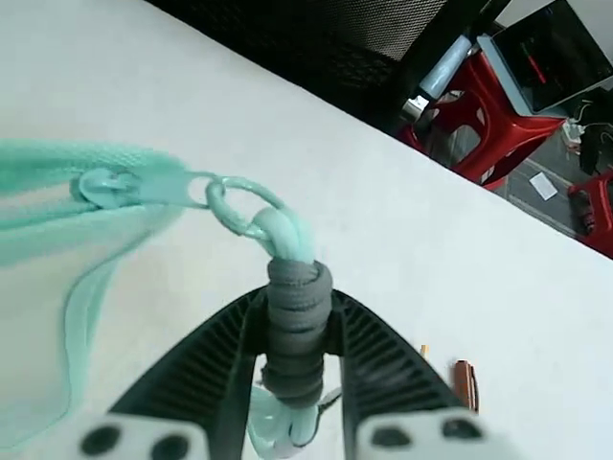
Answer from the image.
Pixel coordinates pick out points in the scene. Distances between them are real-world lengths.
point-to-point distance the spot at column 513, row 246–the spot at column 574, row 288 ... 7.5 cm
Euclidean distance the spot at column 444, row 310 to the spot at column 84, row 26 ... 39.0 cm
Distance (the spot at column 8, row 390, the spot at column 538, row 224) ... 46.6 cm
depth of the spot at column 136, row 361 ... 27.2 cm
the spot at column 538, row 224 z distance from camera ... 45.2 cm
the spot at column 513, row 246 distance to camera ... 42.8 cm
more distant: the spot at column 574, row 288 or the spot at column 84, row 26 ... The spot at column 574, row 288
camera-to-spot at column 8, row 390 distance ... 24.3 cm
